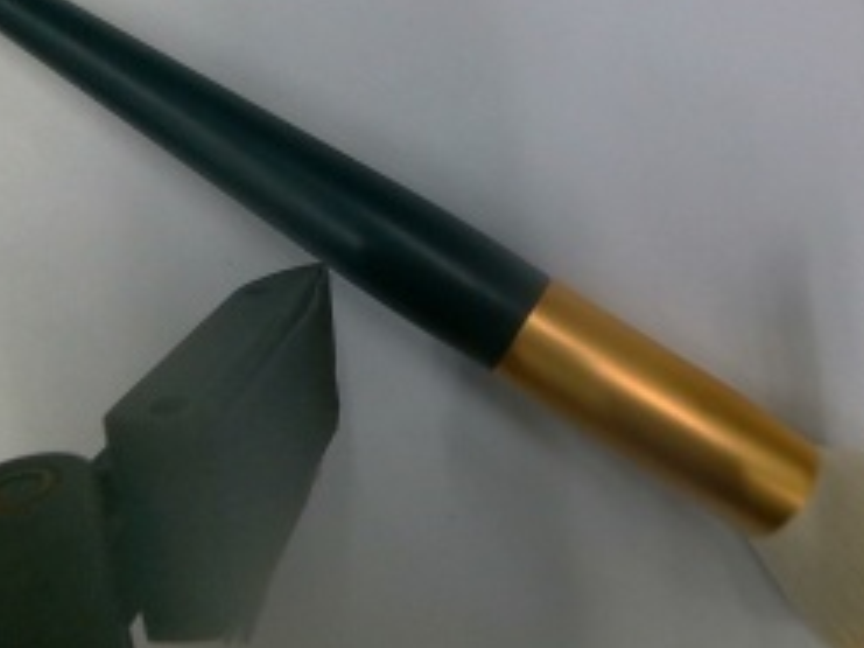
Input: To look directly at the gold ferrule, should a person facing the camera head-on turn right or left?
Output: Left
Input: After a quarter turn to the right, which edge would the gold ferrule be closer to, the top or bottom?
Output: Bottom
